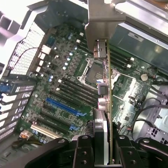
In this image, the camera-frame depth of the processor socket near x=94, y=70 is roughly 37.1 cm.
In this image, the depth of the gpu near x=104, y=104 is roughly 13.4 cm.
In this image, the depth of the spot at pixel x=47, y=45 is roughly 36.8 cm.
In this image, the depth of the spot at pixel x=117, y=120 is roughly 37.1 cm.
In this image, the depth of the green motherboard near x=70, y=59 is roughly 37.4 cm.
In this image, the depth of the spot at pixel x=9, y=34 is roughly 40.0 cm.
